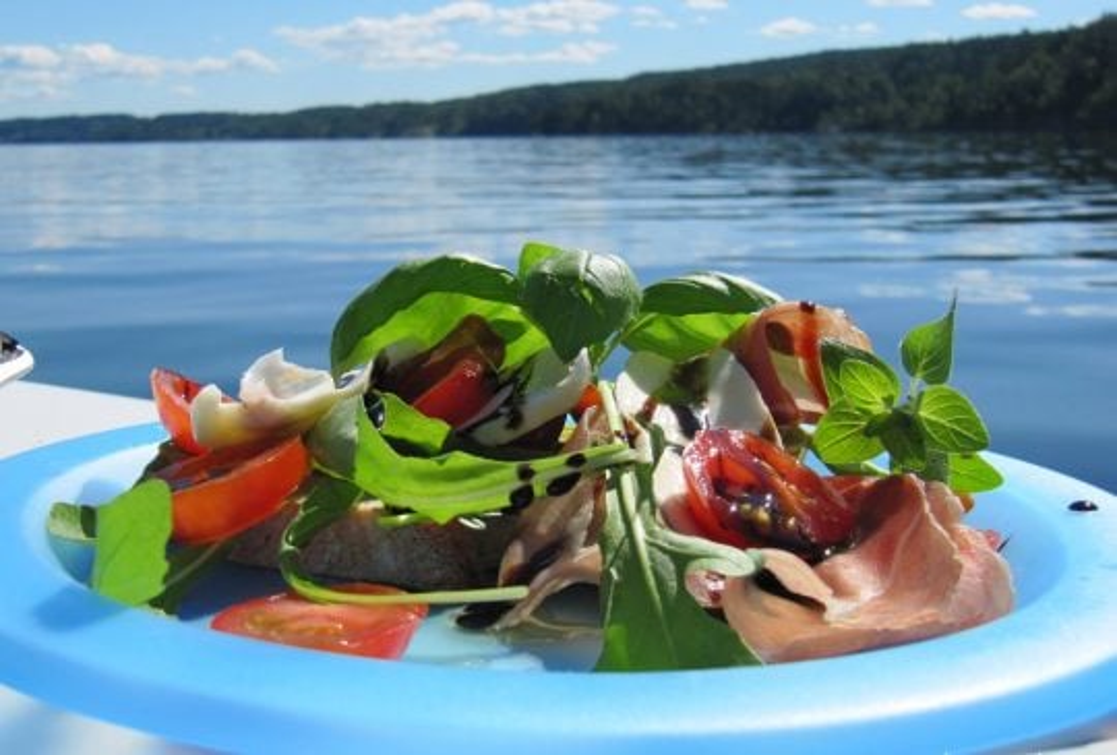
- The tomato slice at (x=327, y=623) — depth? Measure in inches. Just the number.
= 16.6
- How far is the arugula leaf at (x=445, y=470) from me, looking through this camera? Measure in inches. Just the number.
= 16.5
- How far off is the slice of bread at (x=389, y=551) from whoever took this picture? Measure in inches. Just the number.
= 18.1
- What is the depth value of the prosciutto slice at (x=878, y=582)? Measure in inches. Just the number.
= 16.5
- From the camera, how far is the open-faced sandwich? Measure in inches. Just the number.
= 16.4
